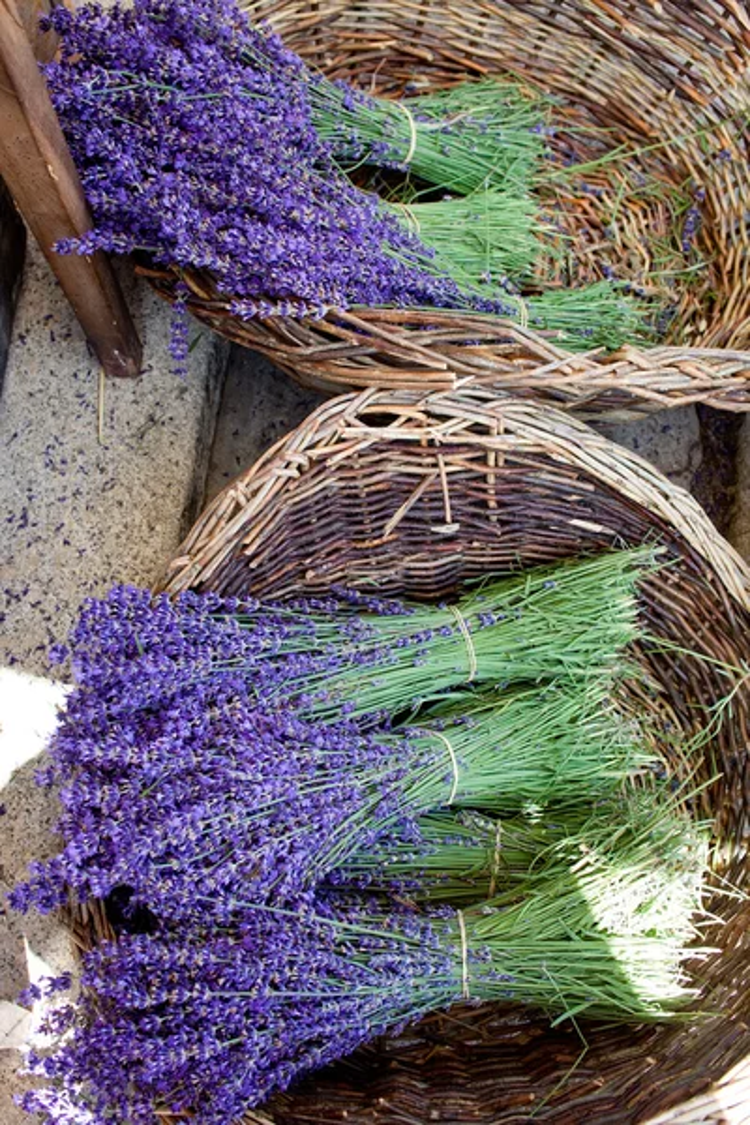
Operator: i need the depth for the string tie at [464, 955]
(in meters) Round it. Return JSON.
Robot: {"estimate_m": 0.92}
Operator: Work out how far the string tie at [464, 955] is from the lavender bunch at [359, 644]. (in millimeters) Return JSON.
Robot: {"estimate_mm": 187}
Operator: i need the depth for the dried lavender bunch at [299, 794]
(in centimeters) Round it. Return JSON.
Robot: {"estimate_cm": 89}
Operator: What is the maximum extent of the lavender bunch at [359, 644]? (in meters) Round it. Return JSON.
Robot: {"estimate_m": 0.33}
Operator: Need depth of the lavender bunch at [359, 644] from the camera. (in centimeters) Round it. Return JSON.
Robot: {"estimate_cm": 96}
